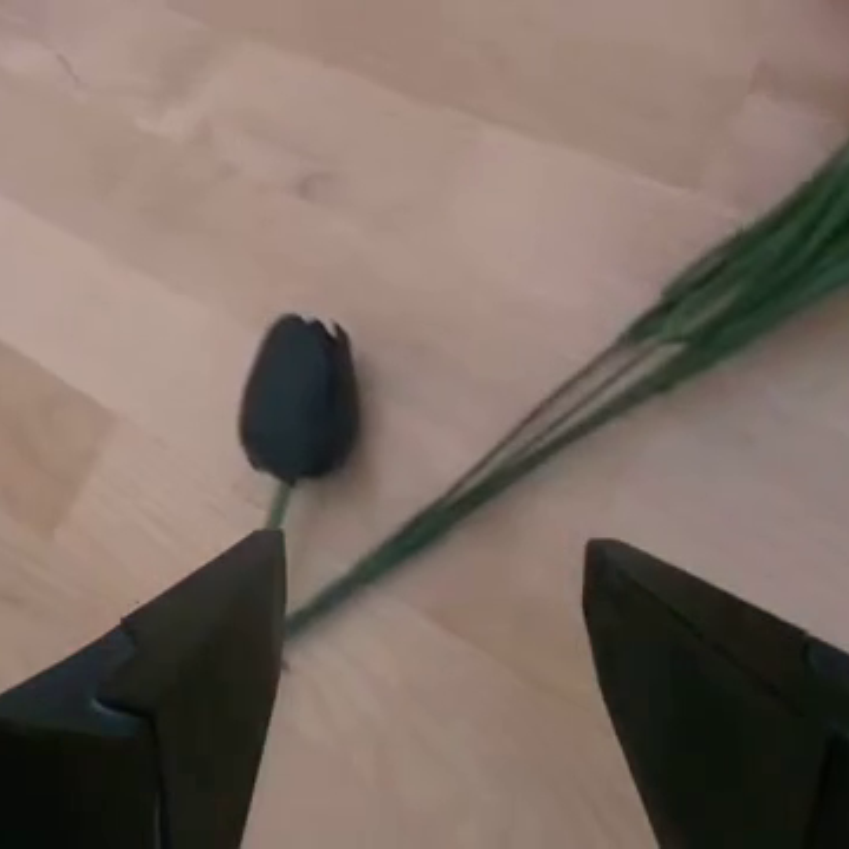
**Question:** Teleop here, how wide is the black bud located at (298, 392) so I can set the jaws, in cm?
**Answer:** 3.1

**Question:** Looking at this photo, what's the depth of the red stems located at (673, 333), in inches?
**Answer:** 7.9

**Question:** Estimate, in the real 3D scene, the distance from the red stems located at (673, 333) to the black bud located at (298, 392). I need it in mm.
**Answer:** 101

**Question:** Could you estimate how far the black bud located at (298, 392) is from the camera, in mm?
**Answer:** 207

